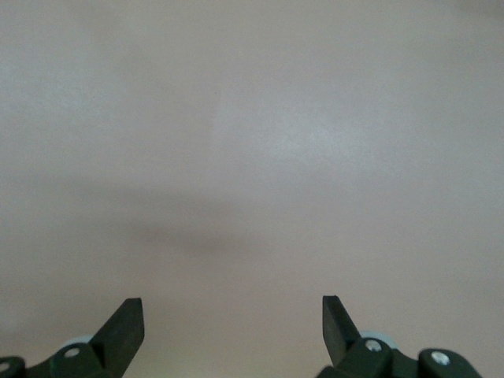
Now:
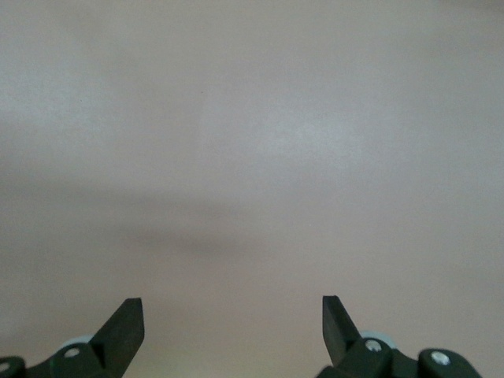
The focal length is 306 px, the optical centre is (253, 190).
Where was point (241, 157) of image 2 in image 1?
[253, 160]
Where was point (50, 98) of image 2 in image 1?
[62, 94]
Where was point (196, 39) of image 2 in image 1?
[212, 39]
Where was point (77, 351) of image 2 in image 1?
on the gripper
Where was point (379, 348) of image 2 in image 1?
on the gripper
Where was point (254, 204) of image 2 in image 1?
[264, 207]
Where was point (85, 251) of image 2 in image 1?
[92, 249]
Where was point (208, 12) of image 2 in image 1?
[225, 13]
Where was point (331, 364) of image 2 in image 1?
on the gripper
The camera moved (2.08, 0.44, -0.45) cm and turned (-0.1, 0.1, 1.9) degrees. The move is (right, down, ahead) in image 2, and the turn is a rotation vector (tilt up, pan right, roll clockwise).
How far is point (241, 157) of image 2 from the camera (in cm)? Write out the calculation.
In image 1: (253, 160)
Lens distortion: small
Corrected for the turn = (253, 160) rotated by (0.1, -0.1, -1.9) degrees = (251, 159)
Shift in x = 251 − 241 = 10 px
Pixels from centre = 251 − 253 = -2 px
Depth = (focal length × move right − pixels from centre × move ahead) ÷ shift = (306 × 2.08 − (-2) × (-0.45)) ÷ 10 = (636.48 − 0.9) ÷ 10 = 635.58 ÷ 10 = 63.6 cm
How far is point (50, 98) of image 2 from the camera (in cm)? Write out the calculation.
In image 1: (62, 94)
Lens distortion: small
Corrected for the turn = (62, 94) rotated by (0.1, -0.1, -1.9) degrees = (58, 100)
Shift in x = 58 − 50 = 8 px, too small to triangulate
Depth ≈ 62.1 cm
